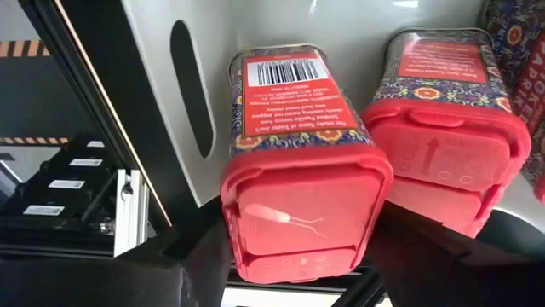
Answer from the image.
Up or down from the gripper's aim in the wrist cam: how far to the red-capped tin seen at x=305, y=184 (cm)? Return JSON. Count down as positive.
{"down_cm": -2.3}

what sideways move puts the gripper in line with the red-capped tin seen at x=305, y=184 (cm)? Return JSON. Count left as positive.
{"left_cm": 0.4}

